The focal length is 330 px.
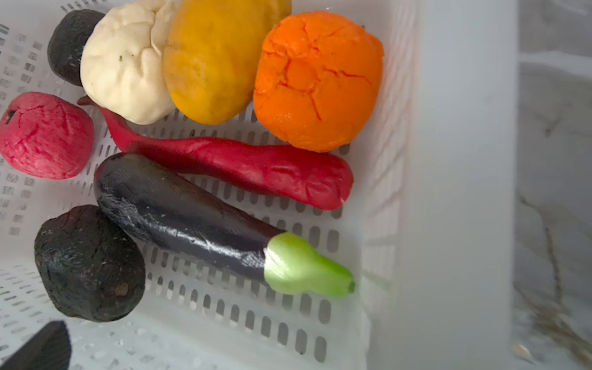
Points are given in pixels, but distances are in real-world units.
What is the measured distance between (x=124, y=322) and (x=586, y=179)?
0.761 ft

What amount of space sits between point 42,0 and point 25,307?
225 millimetres

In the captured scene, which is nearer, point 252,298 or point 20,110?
point 252,298

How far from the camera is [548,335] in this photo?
15.2 cm

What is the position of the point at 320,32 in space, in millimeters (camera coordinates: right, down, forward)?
(9, -58, 134)

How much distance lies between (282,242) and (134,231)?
8.7 cm

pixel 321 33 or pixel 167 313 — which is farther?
pixel 167 313

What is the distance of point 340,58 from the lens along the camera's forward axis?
0.434 ft

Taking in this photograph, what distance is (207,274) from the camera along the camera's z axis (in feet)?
0.64

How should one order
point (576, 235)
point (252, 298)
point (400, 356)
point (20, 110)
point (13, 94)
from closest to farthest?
point (400, 356) → point (576, 235) → point (252, 298) → point (20, 110) → point (13, 94)

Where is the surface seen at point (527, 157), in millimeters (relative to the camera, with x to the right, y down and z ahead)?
(93, -12, 163)

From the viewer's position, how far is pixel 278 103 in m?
0.14

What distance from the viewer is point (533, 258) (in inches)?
6.19

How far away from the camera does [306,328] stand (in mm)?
172

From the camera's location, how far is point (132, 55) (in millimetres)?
171

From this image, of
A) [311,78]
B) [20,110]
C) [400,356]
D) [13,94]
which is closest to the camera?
[400,356]

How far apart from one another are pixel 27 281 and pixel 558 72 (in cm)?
33.1

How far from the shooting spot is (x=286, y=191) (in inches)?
6.52

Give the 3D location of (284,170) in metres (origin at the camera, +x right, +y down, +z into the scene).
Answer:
(-0.007, -0.007, 0.162)

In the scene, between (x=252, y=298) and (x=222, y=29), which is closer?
(x=222, y=29)

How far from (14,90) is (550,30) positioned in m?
0.35

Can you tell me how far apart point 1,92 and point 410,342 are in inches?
12.34

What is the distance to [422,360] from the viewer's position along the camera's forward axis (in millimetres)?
66
